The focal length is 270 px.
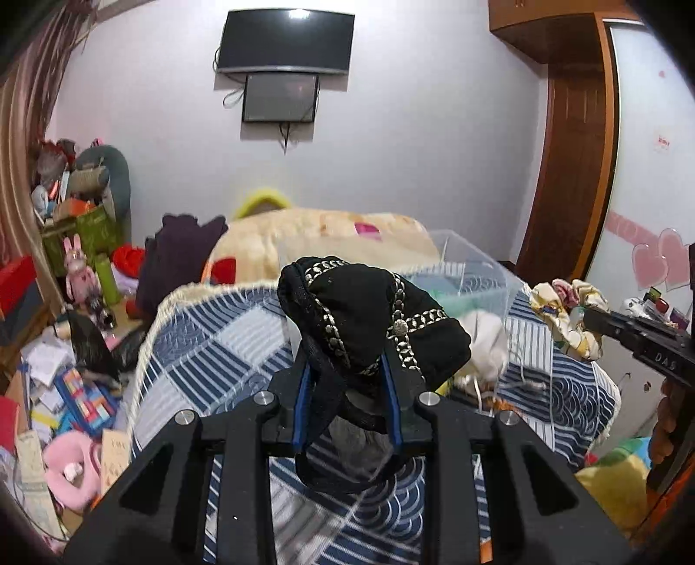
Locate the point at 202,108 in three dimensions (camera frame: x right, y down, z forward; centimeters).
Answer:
(-80.7, -95.6, 108.9)

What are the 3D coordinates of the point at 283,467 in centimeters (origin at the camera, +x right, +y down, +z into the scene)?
(-4.8, 14.1, 16.1)

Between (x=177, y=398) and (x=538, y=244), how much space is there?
96.00 inches

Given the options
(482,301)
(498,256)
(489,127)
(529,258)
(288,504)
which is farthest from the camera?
(498,256)

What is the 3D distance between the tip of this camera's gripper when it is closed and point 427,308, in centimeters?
4.6

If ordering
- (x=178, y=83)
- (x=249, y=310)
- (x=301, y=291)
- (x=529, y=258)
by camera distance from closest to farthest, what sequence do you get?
(x=301, y=291) < (x=249, y=310) < (x=178, y=83) < (x=529, y=258)

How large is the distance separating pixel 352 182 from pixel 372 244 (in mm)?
919

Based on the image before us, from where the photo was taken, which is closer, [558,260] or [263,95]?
[263,95]

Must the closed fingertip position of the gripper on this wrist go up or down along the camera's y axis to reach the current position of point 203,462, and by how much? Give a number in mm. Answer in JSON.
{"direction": "down", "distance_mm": 19}

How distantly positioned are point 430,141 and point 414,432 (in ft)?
5.899

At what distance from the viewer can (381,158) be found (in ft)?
4.939

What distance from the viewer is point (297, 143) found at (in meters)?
1.350

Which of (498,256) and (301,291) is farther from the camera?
(498,256)

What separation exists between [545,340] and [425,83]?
1689 mm

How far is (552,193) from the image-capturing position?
1603 millimetres

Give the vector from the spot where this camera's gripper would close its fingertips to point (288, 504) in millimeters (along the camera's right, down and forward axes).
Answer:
(-42, 122, 4)

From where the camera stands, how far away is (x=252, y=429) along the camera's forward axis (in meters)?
0.063

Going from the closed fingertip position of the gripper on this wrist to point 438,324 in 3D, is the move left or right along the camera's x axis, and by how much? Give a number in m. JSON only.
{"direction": "right", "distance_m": 0.047}

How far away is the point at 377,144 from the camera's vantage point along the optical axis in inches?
57.21

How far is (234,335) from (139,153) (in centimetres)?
158.5

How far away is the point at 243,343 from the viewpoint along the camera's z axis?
0.269m

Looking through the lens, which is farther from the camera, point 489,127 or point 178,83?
point 489,127

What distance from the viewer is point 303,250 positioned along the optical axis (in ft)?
2.272

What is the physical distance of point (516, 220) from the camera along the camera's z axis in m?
2.001

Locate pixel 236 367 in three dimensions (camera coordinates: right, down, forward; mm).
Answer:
(-111, 87, 241)

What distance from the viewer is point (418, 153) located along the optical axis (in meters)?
1.531

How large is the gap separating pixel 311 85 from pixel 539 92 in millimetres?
1966
